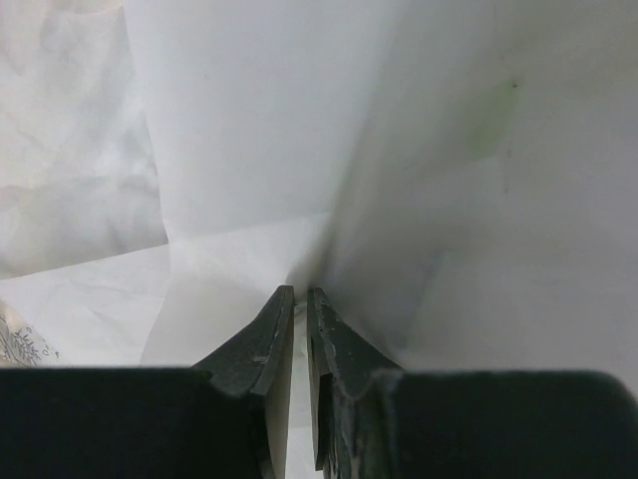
The camera depth at the spot at pixel (77,32) is 15.8cm.
The camera depth at the spot at pixel (119,246) is 18.1cm.
The camera depth at the spot at pixel (516,187) is 11.4cm.
The camera depth at the spot at pixel (87,75) is 16.1cm.
The camera depth at the spot at pixel (563,96) is 10.7cm.
The camera depth at the spot at pixel (573,138) is 10.8cm.
Relative to the camera, the spot at pixel (275,241) sits at a depth of 14.7cm.
